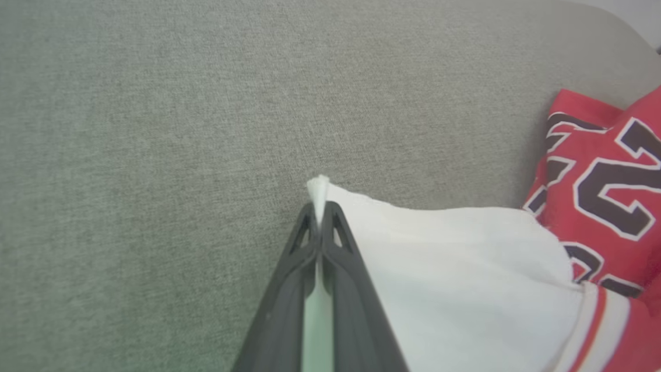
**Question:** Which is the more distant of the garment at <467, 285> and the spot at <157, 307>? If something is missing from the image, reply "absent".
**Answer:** Looks like the garment at <467, 285>.

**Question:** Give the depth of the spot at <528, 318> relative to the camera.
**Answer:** I'd say 11.8 cm.

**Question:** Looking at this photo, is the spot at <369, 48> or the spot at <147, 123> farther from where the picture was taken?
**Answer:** The spot at <369, 48> sits farther back.

